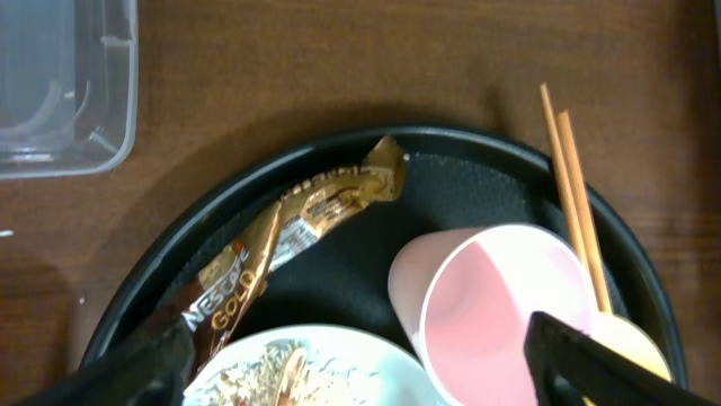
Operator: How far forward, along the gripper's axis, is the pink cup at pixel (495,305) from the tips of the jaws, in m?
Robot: 0.082
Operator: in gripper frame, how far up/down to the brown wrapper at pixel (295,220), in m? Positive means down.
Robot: 0.022
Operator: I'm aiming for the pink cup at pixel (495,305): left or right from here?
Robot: right
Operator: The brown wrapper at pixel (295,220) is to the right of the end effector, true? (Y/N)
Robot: N
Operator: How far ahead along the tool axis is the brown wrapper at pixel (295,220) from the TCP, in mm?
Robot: 101
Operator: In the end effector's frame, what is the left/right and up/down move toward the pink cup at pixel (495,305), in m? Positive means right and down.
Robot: (0.073, 0.063)
